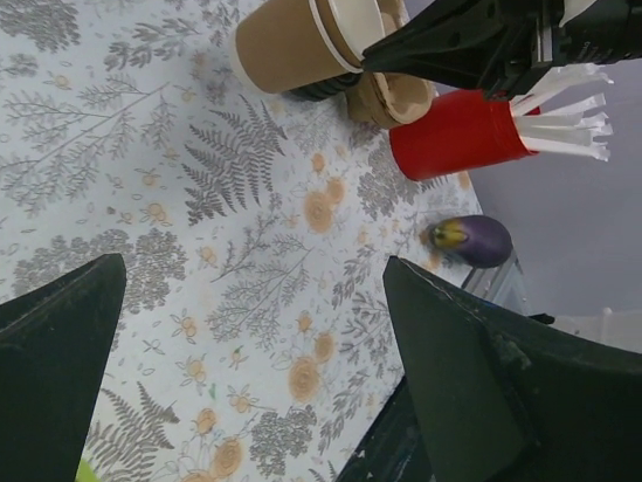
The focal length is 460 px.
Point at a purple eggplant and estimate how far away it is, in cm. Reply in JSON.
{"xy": [473, 240], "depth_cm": 60.6}
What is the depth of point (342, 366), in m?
0.49
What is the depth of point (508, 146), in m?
0.52
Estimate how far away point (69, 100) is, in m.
0.34
